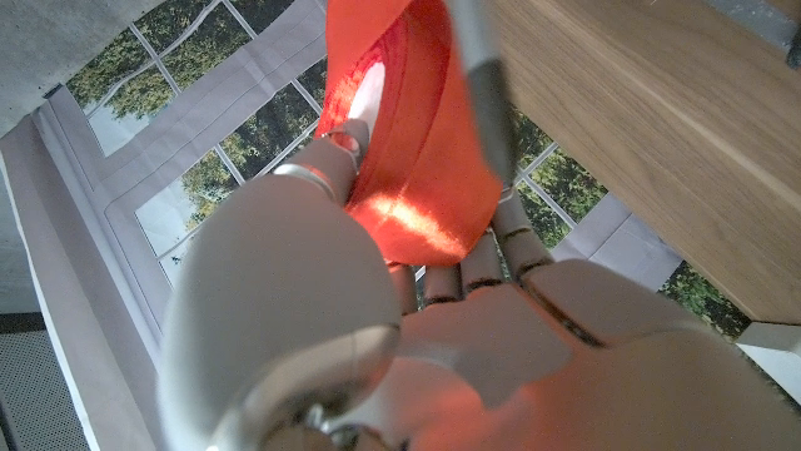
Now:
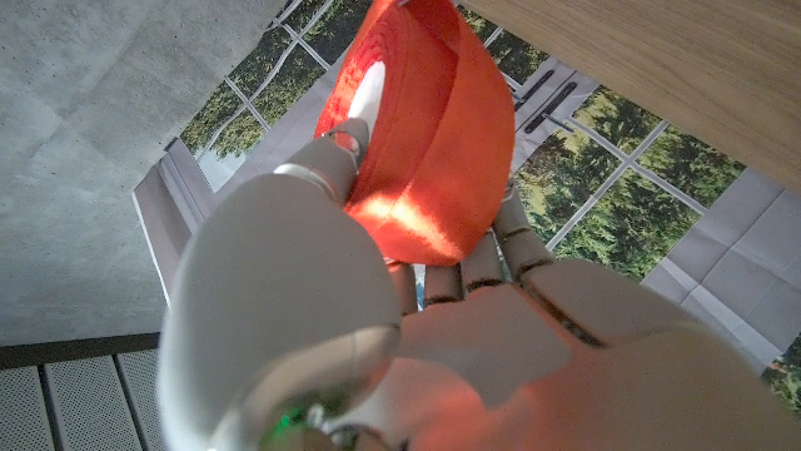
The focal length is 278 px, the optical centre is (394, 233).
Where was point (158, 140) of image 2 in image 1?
[36, 84]
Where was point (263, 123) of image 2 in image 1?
[173, 85]
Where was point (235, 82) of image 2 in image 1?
[143, 31]
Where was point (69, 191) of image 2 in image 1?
out of view
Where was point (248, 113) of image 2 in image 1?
[156, 70]
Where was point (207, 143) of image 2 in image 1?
[101, 97]
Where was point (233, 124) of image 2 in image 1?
[136, 80]
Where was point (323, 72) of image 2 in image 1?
[248, 39]
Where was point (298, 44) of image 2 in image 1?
[221, 3]
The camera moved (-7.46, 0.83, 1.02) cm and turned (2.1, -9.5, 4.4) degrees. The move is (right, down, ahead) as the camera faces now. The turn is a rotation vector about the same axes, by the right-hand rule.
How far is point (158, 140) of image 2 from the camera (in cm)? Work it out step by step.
In image 1: (36, 84)
Lens distortion: small, but non-square pixels can throw off triangulation
Estimated depth ~ 81.6 cm
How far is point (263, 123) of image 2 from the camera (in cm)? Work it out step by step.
In image 1: (173, 85)
Lens distortion: small, but non-square pixels can throw off triangulation
Estimated depth ~ 68.1 cm
